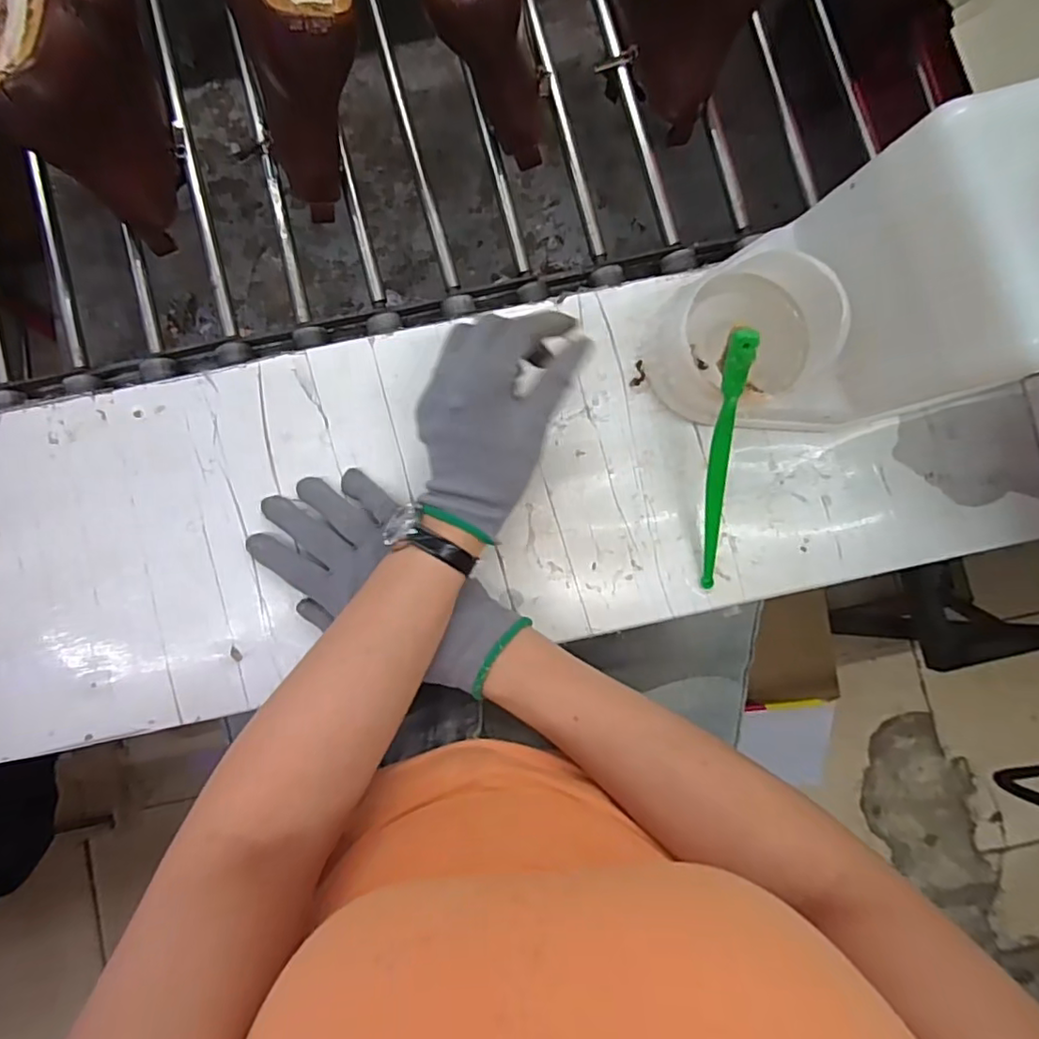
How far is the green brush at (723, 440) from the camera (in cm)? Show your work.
Edge pixels: (748, 327), (700, 582)
Real size parallel to the image plane ~ 16.2 cm
Size in pixels = sqrt((748 - 700)**2 + (582 - 327)**2) = 259 px
Focal length ~ 600 px
Distance = focal length * real size / size in pixels = 600 * 16.2 / 259 = 37.5 cm
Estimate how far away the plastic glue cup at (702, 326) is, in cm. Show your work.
Edge pixels: (646, 339), (847, 339)
Real size parallel to the image plane ~ 13.0 cm
Size in pixels = 847 - 646 = 201 px
Distance = focal length * real size / size in pixels = 600 * 13.0 / 201 = 38.8 cm
